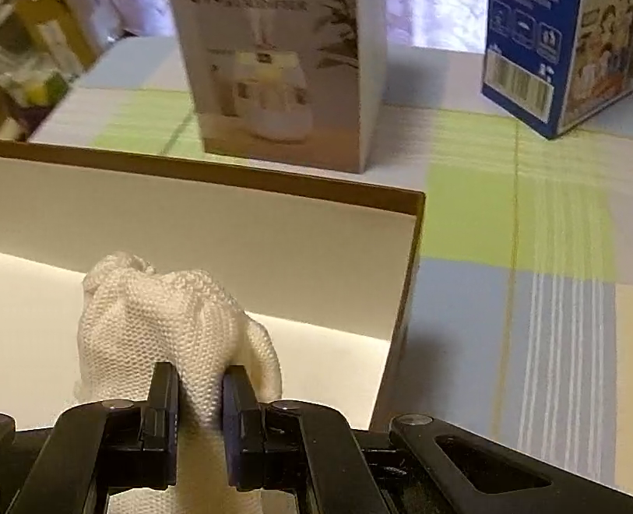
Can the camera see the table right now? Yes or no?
yes
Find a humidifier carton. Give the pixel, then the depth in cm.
(277, 26), 35.1 centimetres
